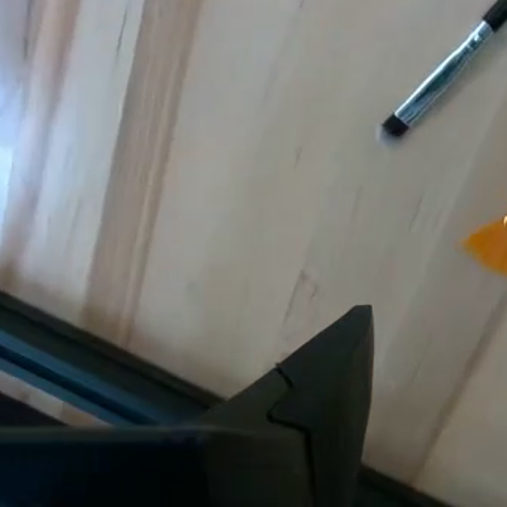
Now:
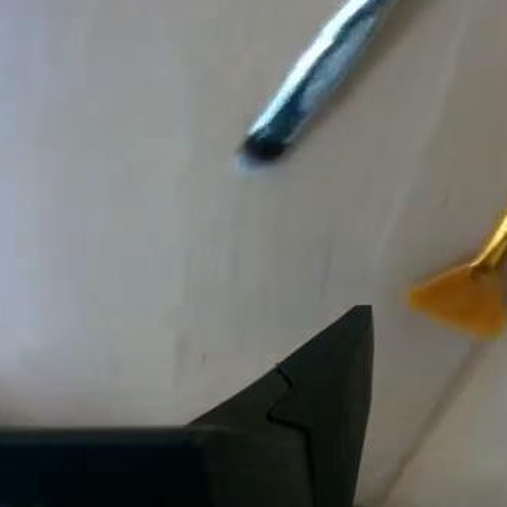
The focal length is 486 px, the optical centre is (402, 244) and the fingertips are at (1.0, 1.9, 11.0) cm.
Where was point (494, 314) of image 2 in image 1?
out of view
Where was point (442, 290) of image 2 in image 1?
[487, 237]
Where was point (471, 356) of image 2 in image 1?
out of view
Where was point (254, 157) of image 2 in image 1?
[388, 133]
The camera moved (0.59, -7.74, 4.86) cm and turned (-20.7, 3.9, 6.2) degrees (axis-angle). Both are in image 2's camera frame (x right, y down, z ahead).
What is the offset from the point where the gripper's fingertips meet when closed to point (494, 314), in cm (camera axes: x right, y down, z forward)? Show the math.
Match in image 1: out of view, so can't triangulate
Depth ≈ 11.7 cm
Right of the camera = (x - centre x) * depth / focal length = (494 - 402) * 11.7 / 486 = 2.2 cm
Down from the camera = (y - centre y) * depth / focal length = (314 - 244) * 11.7 / 486 = 1.7 cm
Offset = (right, down, depth) - fingertips = (2.2, 1.7, 11.7) - (1.0, 1.9, 11.0) = (1.2, -0.2, 0.7) cm
Would closing now pinch that exact spot? maybe
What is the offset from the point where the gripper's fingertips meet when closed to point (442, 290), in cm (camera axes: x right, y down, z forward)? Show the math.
Match in image 1: (487, 237)
Lens distortion: small
With the camera's turn undone = (487, 237) rotated by (20.7, -3.9, -6.2) degrees = (447, 45)
Shift in y = 45 - 290 = -245 px
Pixels from centre = 45 - 244 = -199 px
Depth = (focal length * move down - pixels from centre * move ahead) / shift = (486 * (-7.74) - (-199) * 4.86) / (-245) = (-3761.64 - (-967.14)) / (-245) = -2794.5 / (-245) = 11.4 cm
Right of the camera = (x - centre x) * depth / focal length = (442 - 402) * 11.4 / 486 = 0.9 cm
Down from the camera = (y - centre y) * depth / focal length = (290 - 244) * 11.4 / 486 = 1.1 cm
Offset = (right, down, depth) - fingertips = (0.9, 1.1, 11.4) - (1.0, 1.9, 11.0) = (-0.1, -0.8, 0.4) cm
Would closing now pinch that exact spot? maybe
